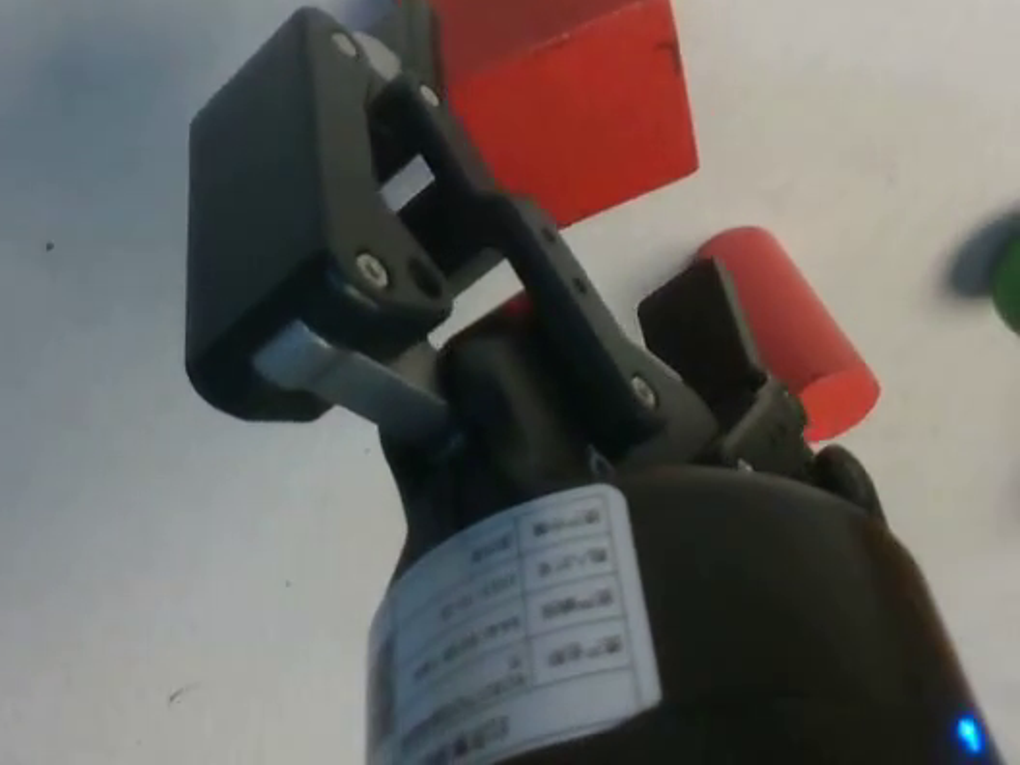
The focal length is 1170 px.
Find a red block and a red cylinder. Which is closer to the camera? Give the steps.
Red block: pixel (559, 29), depth ~ 23.0 cm
Red cylinder: pixel (808, 350), depth ~ 31.6 cm
Compare the depths: 23.0 < 31.6
Closer to the camera: red block
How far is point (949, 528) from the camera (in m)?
0.511
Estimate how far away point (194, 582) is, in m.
0.407
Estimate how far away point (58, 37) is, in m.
0.260
